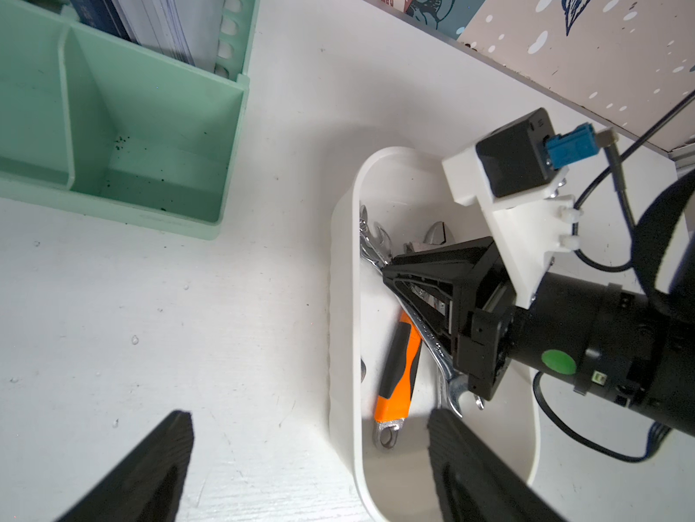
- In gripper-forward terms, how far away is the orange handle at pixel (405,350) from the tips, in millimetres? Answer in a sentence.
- The orange handle at pixel (405,350) lies ahead of the gripper tips, along the gripper axis, by 133 millimetres.
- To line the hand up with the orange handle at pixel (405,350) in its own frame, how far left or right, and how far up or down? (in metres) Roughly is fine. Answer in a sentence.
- Aligning the claw with the orange handle at pixel (405,350) in the gripper frame takes 0.08 metres right and 0.10 metres down.
